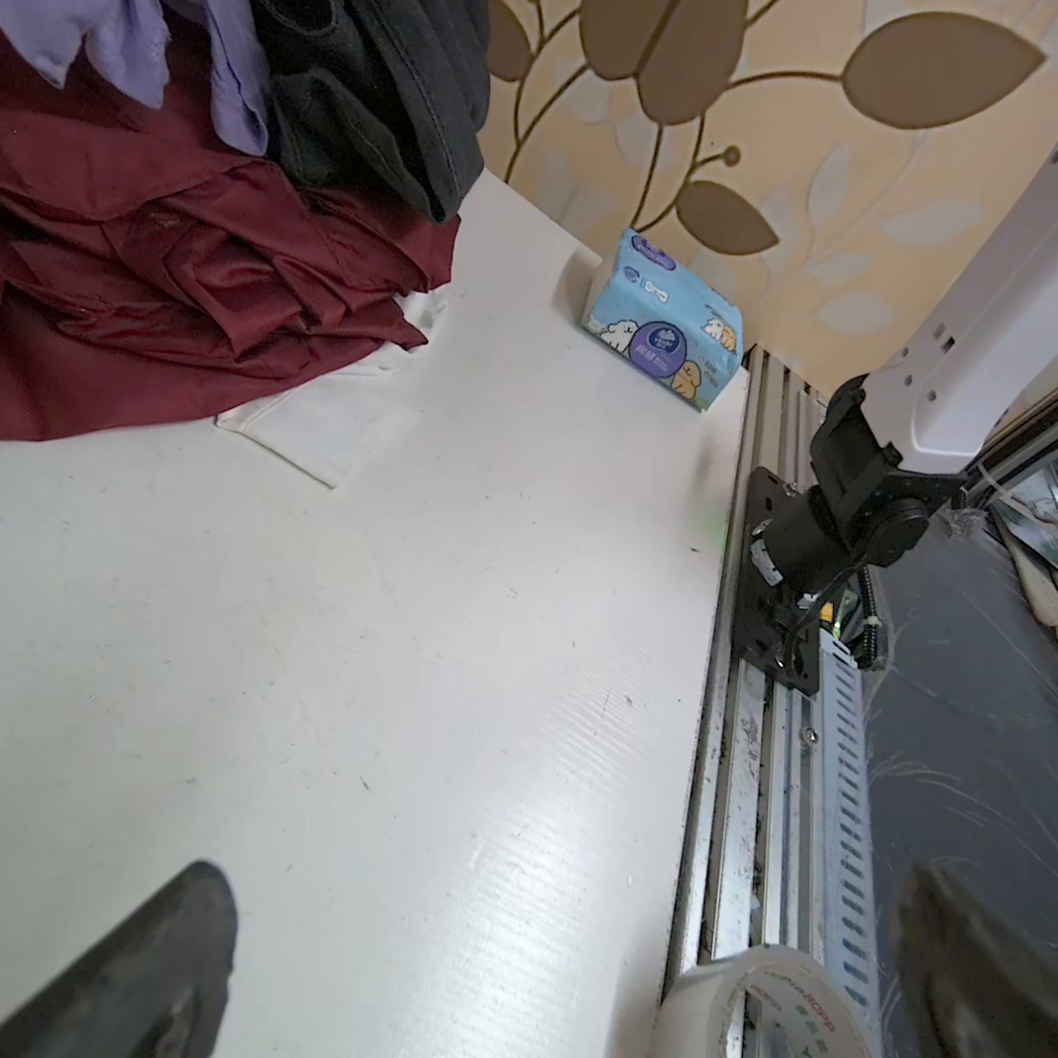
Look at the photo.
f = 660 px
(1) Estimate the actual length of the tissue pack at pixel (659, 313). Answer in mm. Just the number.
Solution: 138
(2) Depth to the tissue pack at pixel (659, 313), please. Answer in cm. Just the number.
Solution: 54.0
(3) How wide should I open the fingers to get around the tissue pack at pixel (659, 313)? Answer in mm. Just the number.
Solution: 93
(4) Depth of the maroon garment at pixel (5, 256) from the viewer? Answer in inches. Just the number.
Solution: 11.4
